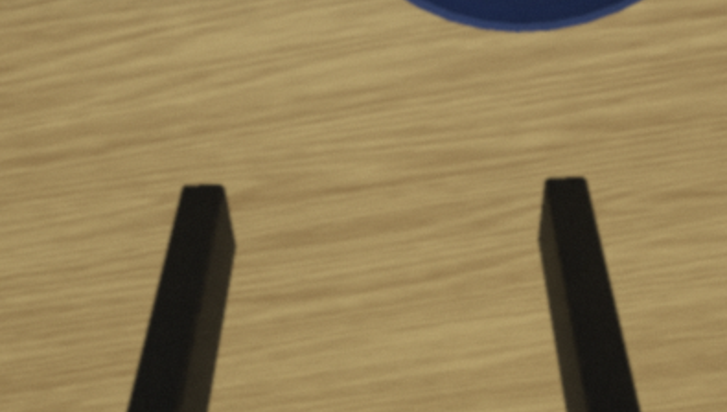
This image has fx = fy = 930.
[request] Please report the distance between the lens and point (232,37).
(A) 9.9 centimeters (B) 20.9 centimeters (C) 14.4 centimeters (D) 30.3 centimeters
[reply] (D) 30.3 centimeters
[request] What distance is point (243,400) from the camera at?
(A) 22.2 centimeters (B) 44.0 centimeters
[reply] (B) 44.0 centimeters
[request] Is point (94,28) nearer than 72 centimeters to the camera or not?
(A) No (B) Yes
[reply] (B) Yes
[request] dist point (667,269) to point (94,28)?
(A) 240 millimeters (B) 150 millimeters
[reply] (A) 240 millimeters
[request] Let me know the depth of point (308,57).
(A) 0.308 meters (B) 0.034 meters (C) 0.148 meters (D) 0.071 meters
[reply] (A) 0.308 meters
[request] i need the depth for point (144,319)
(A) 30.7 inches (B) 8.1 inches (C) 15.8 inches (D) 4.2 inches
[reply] (C) 15.8 inches
